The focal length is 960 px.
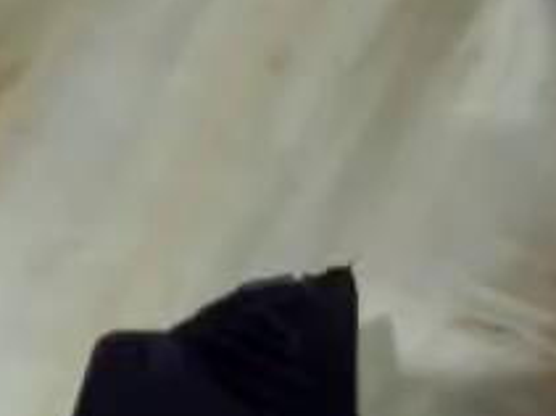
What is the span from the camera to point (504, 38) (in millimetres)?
341

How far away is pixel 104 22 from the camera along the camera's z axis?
38.0 centimetres

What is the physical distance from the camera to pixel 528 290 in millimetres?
317

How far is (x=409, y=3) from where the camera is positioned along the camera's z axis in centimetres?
35.3

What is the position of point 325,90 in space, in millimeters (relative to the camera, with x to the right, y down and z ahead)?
(18, -43, 352)

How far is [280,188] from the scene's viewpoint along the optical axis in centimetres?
34.6

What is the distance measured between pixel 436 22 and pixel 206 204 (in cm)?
10.7

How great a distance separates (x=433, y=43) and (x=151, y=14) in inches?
4.32

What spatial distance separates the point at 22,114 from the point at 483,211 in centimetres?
18.0

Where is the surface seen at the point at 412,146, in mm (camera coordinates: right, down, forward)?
(48, -22, 339)

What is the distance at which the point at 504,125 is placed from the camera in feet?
1.092

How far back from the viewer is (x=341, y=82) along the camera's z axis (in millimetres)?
351

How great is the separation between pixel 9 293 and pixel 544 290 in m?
0.193

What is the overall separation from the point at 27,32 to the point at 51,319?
0.376 feet

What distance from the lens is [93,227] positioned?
1.180 ft

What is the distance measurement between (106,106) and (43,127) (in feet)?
0.085

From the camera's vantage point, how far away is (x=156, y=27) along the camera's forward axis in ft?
1.227

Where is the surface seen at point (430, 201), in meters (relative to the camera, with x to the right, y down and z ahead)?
(0.054, -0.002, 0.332)
